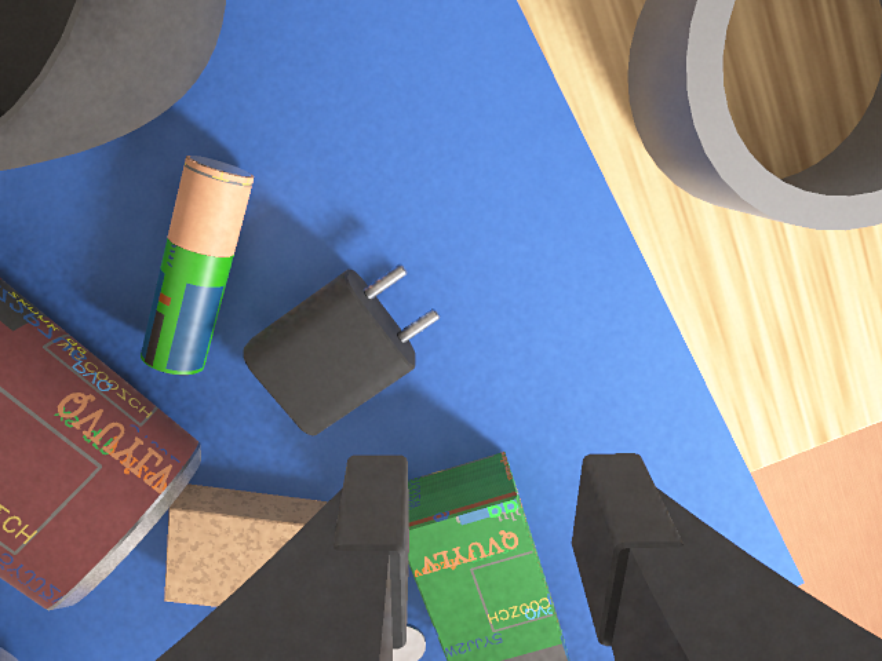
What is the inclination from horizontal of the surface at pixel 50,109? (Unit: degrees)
90
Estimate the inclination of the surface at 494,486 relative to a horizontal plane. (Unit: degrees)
90
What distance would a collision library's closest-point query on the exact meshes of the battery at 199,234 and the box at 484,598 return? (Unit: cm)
8.5
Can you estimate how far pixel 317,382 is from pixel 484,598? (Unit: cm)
9.9
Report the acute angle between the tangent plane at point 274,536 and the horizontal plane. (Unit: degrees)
0
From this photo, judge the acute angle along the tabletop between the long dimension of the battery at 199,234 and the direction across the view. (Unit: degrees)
71
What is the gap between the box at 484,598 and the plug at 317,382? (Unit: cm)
4.1
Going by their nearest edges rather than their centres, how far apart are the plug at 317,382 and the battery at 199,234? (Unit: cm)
1.3
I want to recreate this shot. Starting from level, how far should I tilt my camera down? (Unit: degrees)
72
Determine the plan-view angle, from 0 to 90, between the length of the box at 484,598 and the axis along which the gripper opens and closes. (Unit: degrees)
72
